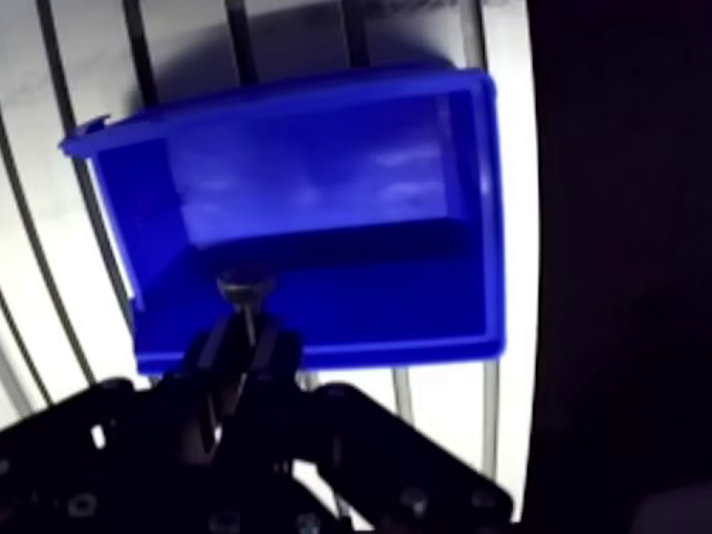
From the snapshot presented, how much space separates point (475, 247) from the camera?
0.224 m

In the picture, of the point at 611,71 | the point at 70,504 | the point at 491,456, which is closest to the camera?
the point at 70,504

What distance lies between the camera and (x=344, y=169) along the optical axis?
24.3 centimetres

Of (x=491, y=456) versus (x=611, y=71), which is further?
(x=611, y=71)

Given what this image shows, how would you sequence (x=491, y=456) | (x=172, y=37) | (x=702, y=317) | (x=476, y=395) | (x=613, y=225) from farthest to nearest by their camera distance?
(x=702, y=317) → (x=613, y=225) → (x=491, y=456) → (x=476, y=395) → (x=172, y=37)

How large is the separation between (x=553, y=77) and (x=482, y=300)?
94.6 cm

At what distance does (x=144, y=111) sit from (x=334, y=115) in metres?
0.085

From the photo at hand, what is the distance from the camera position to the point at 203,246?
0.266m

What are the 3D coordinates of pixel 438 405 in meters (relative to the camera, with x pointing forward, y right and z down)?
(0.299, 0.047, 0.078)

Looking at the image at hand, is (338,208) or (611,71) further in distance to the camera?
(611,71)

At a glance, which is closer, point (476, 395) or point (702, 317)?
point (476, 395)

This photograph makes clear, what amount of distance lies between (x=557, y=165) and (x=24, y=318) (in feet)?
3.434

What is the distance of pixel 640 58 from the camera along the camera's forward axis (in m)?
0.957

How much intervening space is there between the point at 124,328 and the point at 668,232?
3.990 ft

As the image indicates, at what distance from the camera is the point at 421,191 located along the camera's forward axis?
0.803 feet

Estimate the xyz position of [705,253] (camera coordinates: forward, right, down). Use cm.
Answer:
(114.9, 86.6, -3.9)

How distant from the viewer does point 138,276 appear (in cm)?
24.1

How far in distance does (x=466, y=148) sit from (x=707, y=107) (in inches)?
43.66

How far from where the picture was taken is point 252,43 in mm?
221

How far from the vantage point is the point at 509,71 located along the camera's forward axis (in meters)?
0.217

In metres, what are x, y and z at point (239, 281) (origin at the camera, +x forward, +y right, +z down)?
(0.164, -0.035, 0.004)

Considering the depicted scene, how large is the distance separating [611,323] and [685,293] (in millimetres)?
217

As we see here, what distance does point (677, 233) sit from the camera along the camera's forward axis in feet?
3.723
